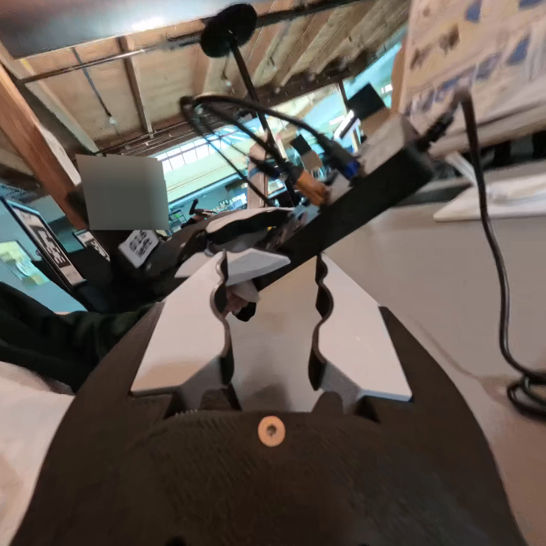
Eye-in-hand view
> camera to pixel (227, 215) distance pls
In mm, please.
232 mm
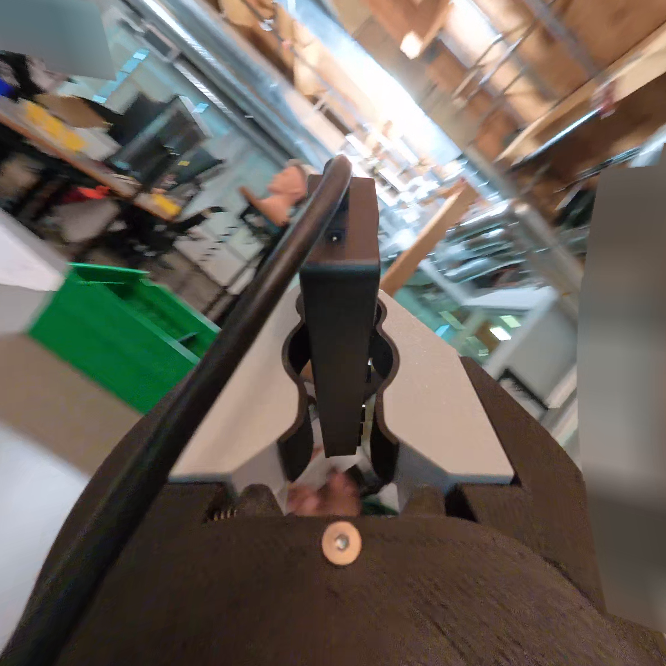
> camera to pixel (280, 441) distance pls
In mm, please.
71 mm
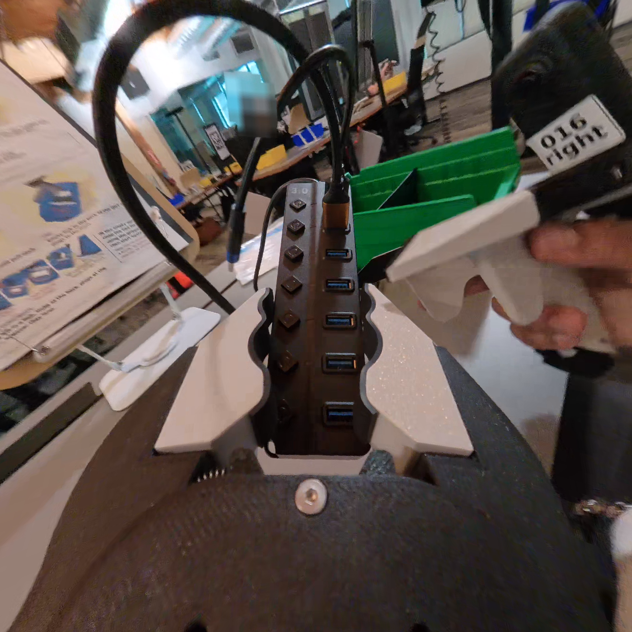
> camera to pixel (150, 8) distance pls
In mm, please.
62 mm
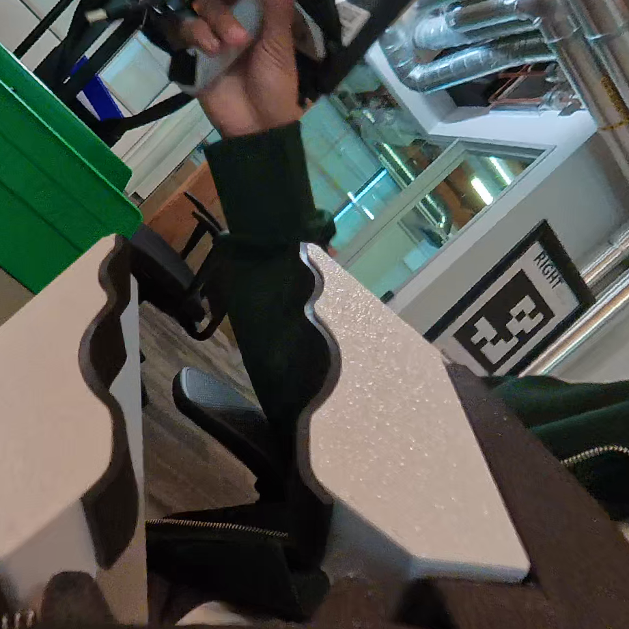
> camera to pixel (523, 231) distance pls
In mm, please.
3281 mm
